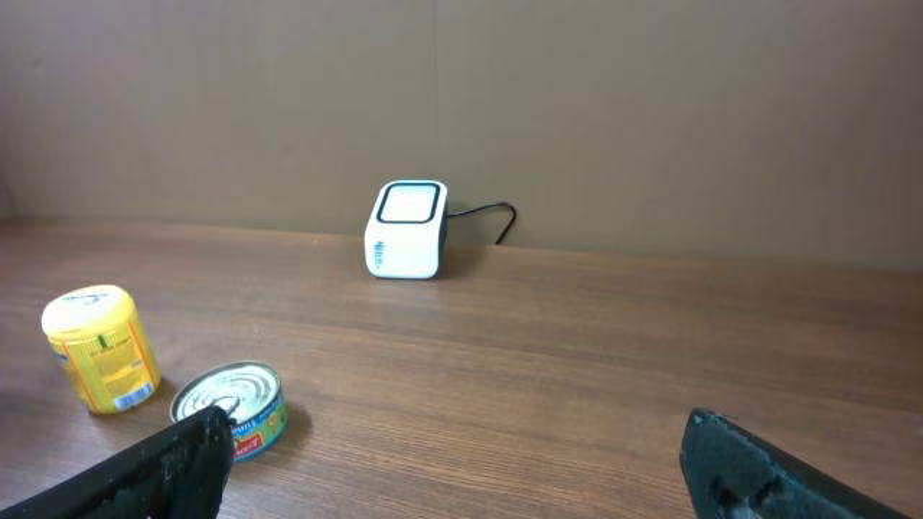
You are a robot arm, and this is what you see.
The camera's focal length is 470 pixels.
Tip to tip, the yellow can @ x=91, y=323 measures about 100mm.
In the real scene, the tin can @ x=238, y=388 and the yellow can @ x=91, y=323 are separated by 116mm, point to point.
In this image, the depth of the yellow can @ x=91, y=323 is roughly 336mm.
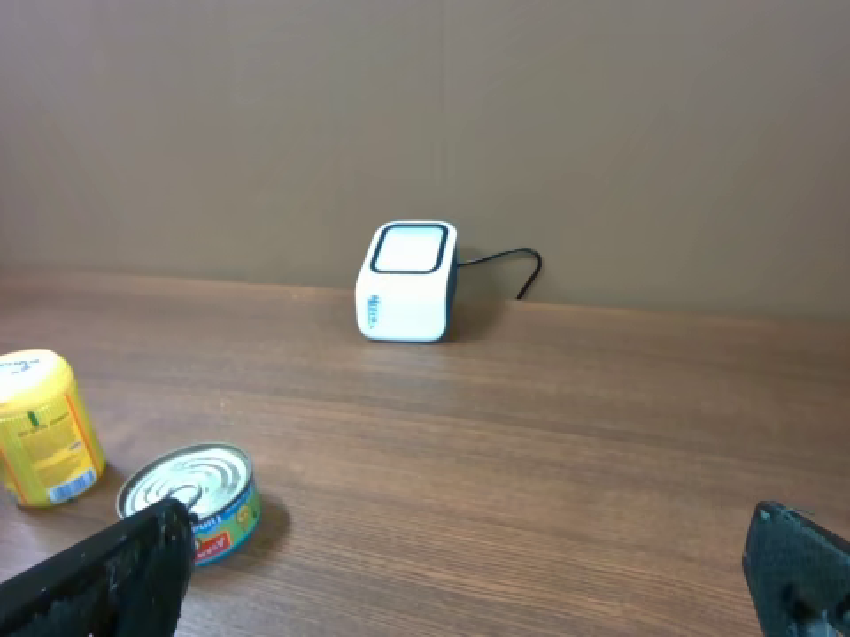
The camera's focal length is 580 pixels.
In the real scene, the tin can @ x=200, y=475 and the white scanner @ x=406, y=282 are separated by 260mm, point to point.
In this image, the depth of the tin can @ x=200, y=475 is roughly 346mm.
